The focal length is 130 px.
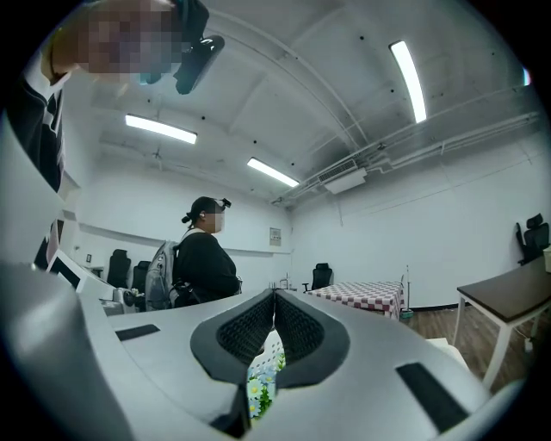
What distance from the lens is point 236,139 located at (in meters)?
2.200

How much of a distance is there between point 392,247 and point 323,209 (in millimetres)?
1981

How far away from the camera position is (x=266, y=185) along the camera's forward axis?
357.4 centimetres

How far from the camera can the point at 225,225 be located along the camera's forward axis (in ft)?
10.043

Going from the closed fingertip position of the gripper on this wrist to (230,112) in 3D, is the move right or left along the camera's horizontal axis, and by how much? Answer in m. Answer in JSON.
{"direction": "left", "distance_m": 0.765}

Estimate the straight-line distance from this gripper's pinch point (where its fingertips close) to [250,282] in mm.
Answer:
3447

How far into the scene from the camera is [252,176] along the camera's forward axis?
3189 millimetres

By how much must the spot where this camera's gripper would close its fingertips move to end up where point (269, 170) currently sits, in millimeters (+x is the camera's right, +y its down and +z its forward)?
(-131, -1036, 2183)

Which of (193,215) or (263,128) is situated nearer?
(193,215)

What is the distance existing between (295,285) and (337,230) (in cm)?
204.7

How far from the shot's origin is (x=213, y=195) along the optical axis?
9.947ft

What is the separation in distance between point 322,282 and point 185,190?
3921 mm

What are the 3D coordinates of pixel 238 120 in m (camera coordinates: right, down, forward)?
(-0.628, -1.726, 1.790)

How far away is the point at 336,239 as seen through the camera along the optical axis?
10.196 ft

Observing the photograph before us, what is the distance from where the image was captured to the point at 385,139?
1553 millimetres

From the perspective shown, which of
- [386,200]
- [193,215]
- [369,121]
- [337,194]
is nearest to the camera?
[193,215]

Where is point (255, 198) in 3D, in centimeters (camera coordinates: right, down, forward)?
(-62.6, -73.3, 375.1)

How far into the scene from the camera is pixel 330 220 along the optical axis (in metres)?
3.336

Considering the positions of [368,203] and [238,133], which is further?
[368,203]

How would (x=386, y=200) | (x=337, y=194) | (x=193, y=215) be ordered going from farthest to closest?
(x=337, y=194) → (x=386, y=200) → (x=193, y=215)

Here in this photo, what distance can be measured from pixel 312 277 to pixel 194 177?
4062mm

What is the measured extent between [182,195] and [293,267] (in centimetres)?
363.3

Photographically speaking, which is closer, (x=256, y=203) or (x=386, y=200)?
(x=386, y=200)

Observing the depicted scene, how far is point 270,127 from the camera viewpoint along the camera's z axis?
2.044 metres

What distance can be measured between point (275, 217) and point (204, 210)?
3.323m

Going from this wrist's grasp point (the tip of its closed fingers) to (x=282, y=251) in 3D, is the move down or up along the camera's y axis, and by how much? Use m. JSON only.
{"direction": "down", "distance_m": 0.801}

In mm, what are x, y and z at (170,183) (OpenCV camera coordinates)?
(-2433, -906, 2415)
